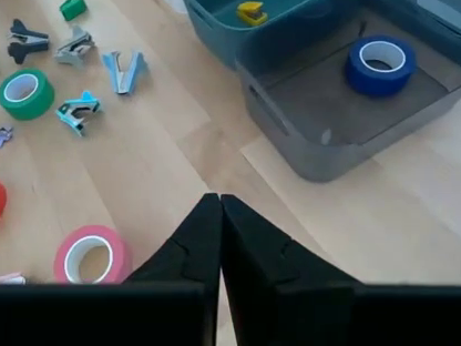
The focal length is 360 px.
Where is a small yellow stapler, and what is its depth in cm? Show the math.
Position in the image: (249, 11)
Opposite edges: (237, 13), (266, 13)
Apparent size = 266 - 237 = 29 px
True size ≈ 3.5 cm
Depth = focal length · true size / apparent size = 360 · 3.5 / 29 = 43.4 cm
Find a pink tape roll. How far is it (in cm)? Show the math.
Position in the image: (90, 237)
Opposite edges: (57, 254), (130, 254)
Apparent size = 130 - 57 = 73 px
True size ≈ 6.6 cm
Depth = focal length · true size / apparent size = 360 · 6.6 / 73 = 32.5 cm
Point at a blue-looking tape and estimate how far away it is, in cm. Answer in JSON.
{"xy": [375, 82], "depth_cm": 35.1}
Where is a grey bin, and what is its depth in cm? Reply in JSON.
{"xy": [328, 126], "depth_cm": 35.8}
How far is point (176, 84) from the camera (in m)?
0.422
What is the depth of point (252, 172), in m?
0.348
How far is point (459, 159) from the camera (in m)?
0.321
